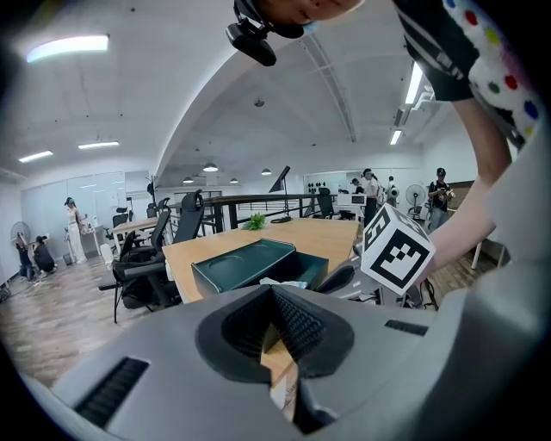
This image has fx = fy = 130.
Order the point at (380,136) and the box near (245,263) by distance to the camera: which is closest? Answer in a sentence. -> Comparing the point at (380,136) and the box near (245,263), the smaller distance from the camera belongs to the box near (245,263).
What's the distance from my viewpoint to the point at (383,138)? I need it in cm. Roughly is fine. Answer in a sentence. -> The point at (383,138) has a depth from the camera of 404 centimeters.
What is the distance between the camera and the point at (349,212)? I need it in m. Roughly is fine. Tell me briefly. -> The point at (349,212) is at a depth of 2.69 meters.
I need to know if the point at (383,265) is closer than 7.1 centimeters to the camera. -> No
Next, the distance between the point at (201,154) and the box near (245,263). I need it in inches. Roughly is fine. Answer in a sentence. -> Taking depth into account, the point at (201,154) and the box near (245,263) are 261 inches apart.
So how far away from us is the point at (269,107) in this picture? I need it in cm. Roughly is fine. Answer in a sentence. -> In this image, the depth of the point at (269,107) is roughly 299 centimeters.
